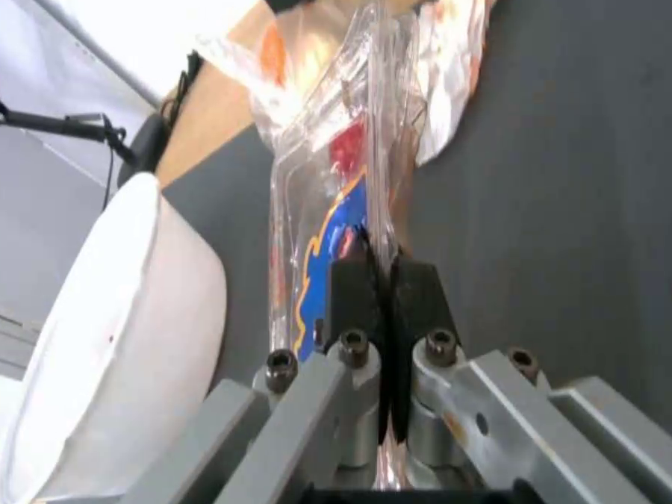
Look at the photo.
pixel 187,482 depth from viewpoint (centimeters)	6.2
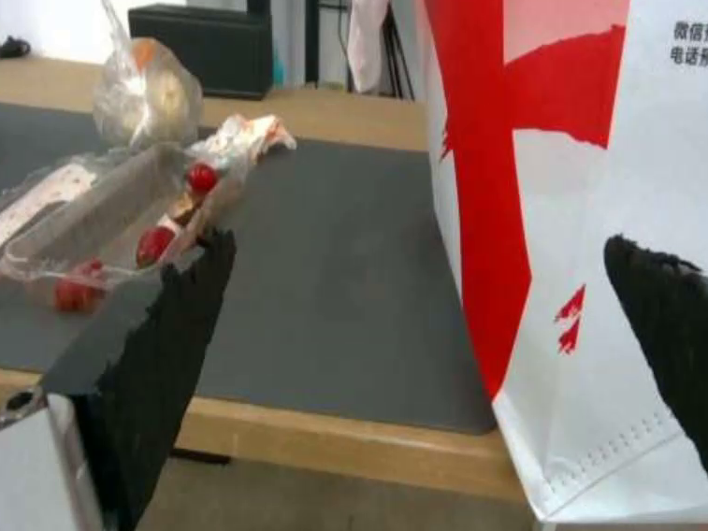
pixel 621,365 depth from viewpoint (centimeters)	18.6
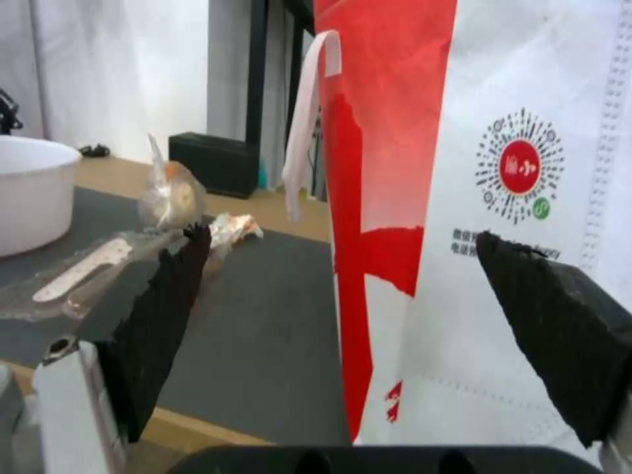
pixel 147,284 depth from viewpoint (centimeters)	8.7
